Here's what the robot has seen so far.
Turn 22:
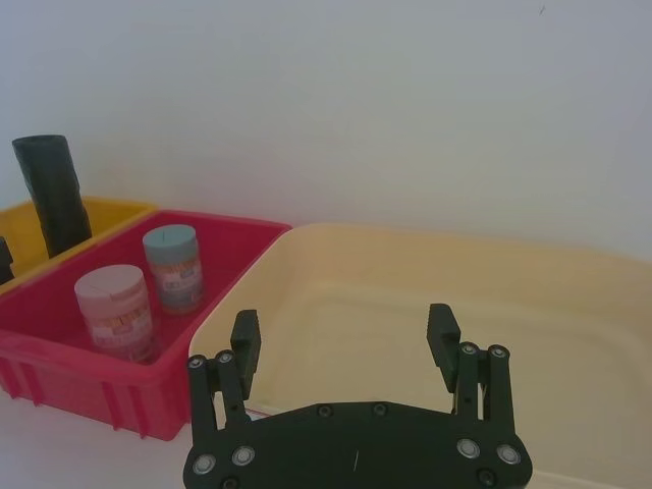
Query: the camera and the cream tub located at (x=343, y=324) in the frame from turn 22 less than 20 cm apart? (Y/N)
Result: N
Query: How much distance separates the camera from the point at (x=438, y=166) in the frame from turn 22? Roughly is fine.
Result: 39 cm, roughly.
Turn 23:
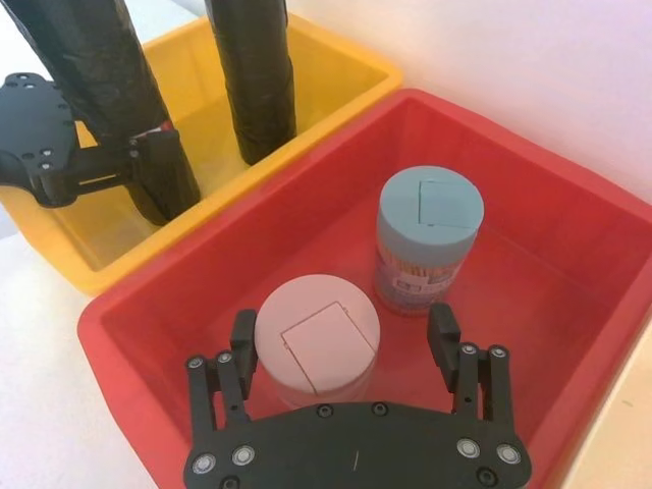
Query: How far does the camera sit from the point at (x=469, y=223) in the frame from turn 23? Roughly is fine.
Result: About 17 cm.
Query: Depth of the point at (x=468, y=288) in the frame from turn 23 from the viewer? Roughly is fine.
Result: Roughly 25 cm.
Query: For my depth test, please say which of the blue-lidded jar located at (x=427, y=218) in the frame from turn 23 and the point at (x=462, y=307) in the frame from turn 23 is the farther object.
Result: The farther one is the point at (x=462, y=307) in the frame from turn 23.
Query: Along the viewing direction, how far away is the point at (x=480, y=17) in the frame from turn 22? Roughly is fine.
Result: The point at (x=480, y=17) in the frame from turn 22 sits about 33 cm away.
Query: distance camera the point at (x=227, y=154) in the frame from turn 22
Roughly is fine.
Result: 46 cm or so.
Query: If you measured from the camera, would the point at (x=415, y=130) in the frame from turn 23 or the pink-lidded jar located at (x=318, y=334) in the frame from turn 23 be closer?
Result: That's the pink-lidded jar located at (x=318, y=334) in the frame from turn 23.
